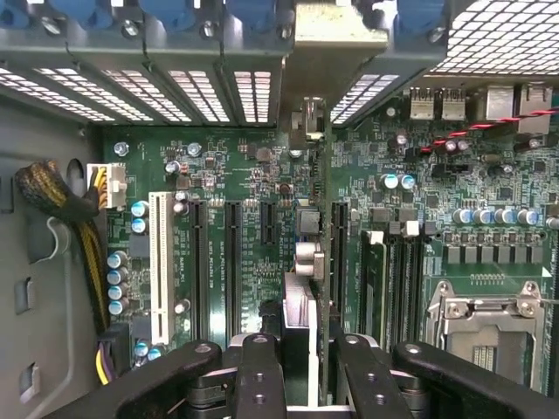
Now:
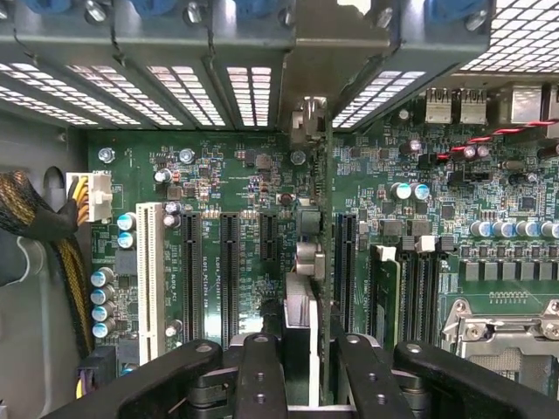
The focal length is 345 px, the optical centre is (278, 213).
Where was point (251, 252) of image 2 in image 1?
[252, 237]
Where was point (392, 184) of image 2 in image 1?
[381, 175]
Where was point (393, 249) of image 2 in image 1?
[381, 233]
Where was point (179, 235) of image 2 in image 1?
[187, 221]
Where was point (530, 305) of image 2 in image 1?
[507, 286]
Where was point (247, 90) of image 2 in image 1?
[250, 90]
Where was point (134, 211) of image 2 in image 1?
[146, 199]
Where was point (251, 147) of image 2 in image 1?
[253, 141]
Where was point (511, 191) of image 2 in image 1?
[490, 182]
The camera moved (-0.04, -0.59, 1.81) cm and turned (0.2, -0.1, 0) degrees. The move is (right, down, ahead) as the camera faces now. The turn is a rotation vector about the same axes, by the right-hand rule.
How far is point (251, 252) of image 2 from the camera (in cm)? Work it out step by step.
Same point in image 1: (252, 237)
Lens distortion: small
Without the rotation = (252, 237) rotated by (-0.2, 0.1, 0) degrees = (253, 238)
Disparity in y = 238 - 252 = -14 px
Pixels from centre = 238 - 213 = 25 px
Depth = (focal length * move down - pixels from centre * move ahead) / disparity = (345 * (-0.59) - 25 * 1.81) / (-14) = (-203.55 - 45.25) / (-14) = -248.8 / (-14) = 17.8 cm
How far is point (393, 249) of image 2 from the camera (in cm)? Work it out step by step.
Same point in image 1: (381, 233)
Lens distortion: small
Without the rotation = (381, 233) rotated by (-0.2, 0.1, 0) degrees = (382, 234)
Disparity in y = 234 - 249 = -15 px
Pixels from centre = 234 - 213 = 21 px
Depth = (focal length * move down - pixels from centre * move ahead) / disparity = (345 * (-0.59) - 21 * 1.81) / (-15) = (-203.55 - 38.01) / (-15) = -241.56 / (-15) = 16.1 cm
